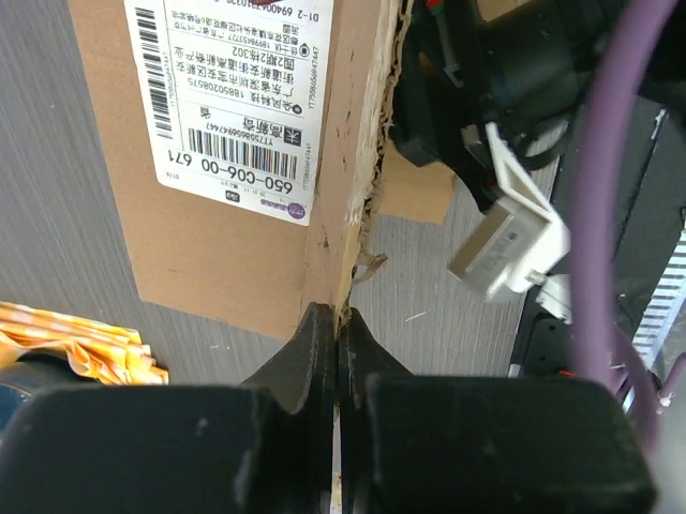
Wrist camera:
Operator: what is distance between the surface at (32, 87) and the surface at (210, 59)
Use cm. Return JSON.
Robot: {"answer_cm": 34.6}
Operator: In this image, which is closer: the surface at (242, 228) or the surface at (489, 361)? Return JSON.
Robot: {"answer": "surface at (242, 228)"}
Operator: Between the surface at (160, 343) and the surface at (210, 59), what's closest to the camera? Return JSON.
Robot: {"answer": "surface at (210, 59)"}
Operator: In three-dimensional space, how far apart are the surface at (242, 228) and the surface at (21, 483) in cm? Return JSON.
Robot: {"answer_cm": 14.1}
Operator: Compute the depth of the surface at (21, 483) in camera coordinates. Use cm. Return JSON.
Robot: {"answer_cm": 2.9}
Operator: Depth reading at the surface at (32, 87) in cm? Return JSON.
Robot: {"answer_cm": 37.2}
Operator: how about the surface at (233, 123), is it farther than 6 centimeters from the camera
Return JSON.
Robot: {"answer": true}
